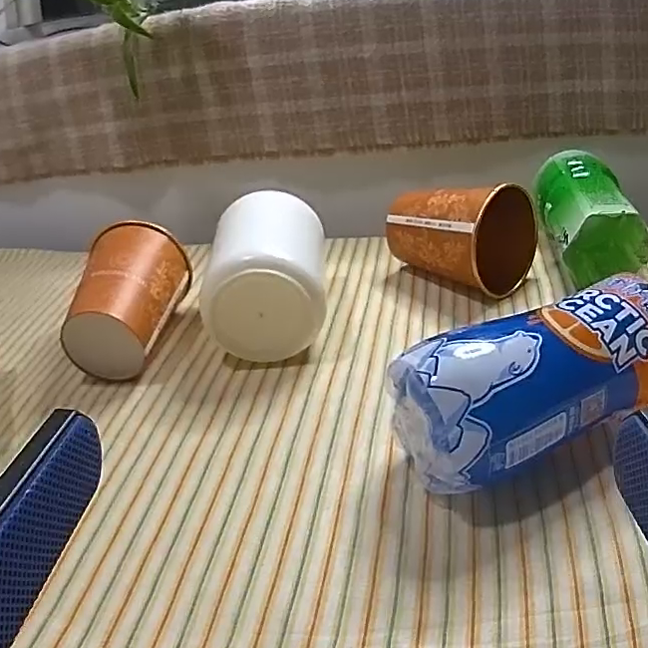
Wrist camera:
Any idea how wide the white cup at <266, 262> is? 6.5 cm
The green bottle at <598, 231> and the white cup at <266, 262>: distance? 20.0 cm
